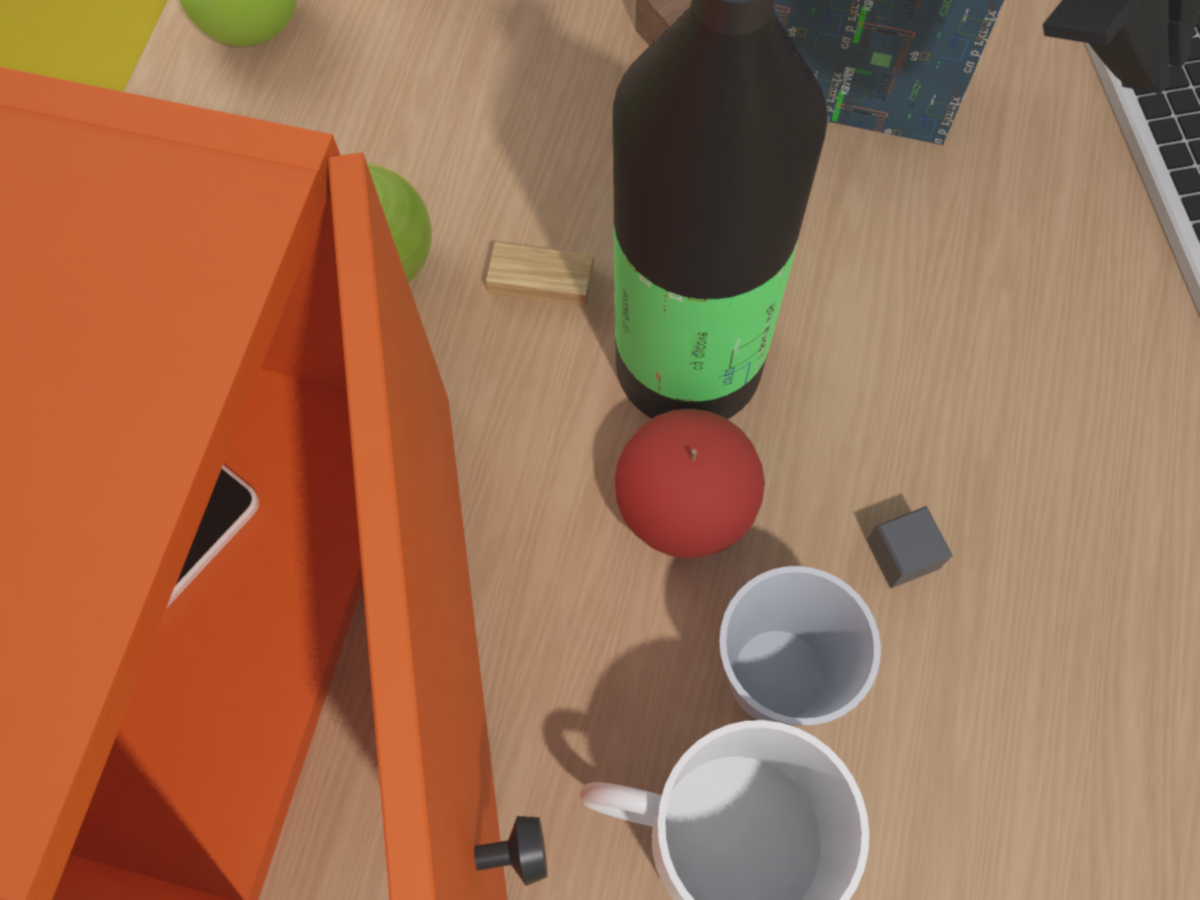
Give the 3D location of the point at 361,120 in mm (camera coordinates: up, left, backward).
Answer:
(216, 156, -757)

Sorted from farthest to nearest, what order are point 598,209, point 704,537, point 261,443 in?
1. point 598,209
2. point 261,443
3. point 704,537

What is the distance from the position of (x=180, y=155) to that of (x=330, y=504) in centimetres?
23.7

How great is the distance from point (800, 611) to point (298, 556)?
0.272 meters

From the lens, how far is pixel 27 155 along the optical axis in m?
0.457

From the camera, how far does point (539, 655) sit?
24.66 inches

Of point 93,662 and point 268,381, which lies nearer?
point 93,662

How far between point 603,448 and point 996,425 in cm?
22.9

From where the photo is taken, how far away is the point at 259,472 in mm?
649

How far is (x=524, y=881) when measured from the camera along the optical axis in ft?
1.520

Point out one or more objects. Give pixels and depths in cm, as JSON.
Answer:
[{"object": "block", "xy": [909, 547], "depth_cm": 61.3}]

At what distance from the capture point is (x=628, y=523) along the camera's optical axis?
2.013 ft

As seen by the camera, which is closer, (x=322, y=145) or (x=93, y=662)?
(x=93, y=662)

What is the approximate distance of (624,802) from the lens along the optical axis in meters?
0.505

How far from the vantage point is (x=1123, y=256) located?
27.94 inches

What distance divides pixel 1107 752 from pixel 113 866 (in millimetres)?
510

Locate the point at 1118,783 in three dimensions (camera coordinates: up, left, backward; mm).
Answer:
(-172, -268, -597)

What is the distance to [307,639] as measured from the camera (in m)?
0.614
